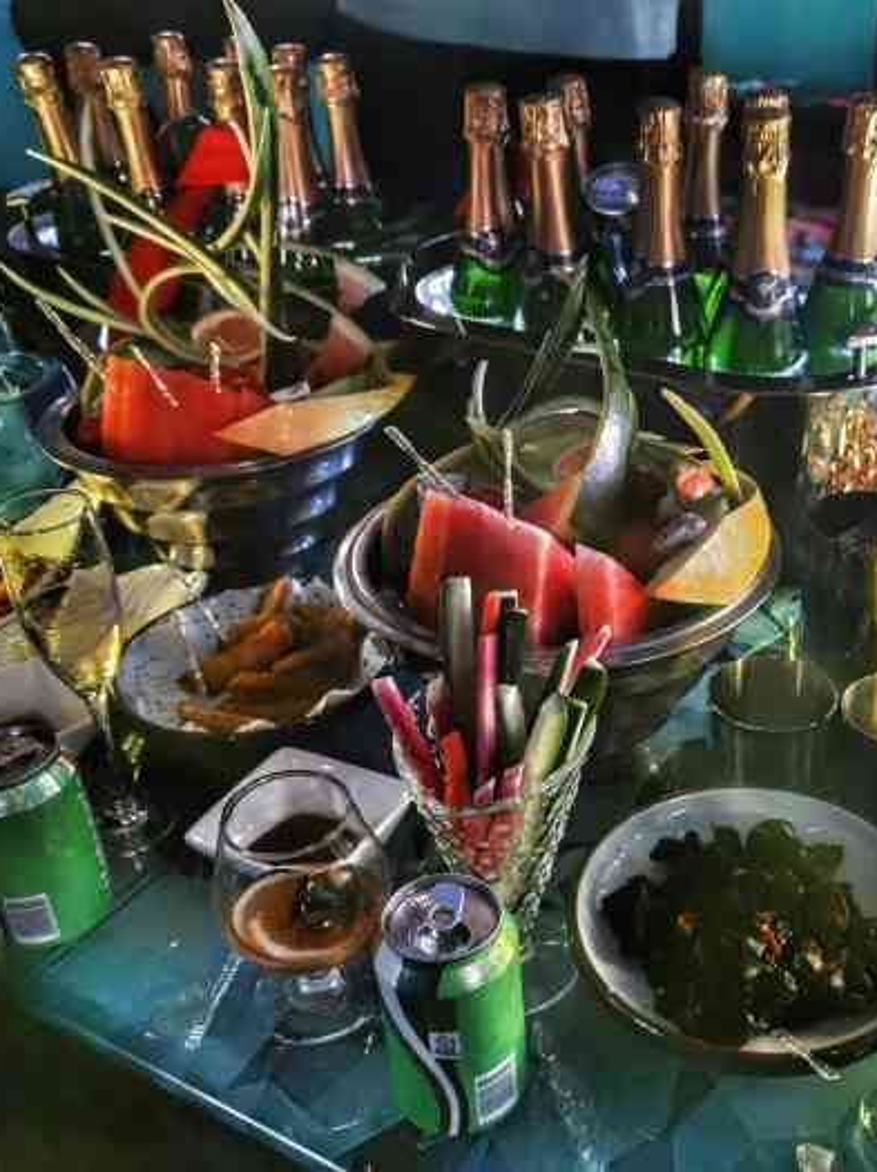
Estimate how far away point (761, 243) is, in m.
0.937
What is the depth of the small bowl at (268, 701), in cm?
87.3
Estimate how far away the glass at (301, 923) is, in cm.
63.2
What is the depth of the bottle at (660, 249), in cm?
107.9
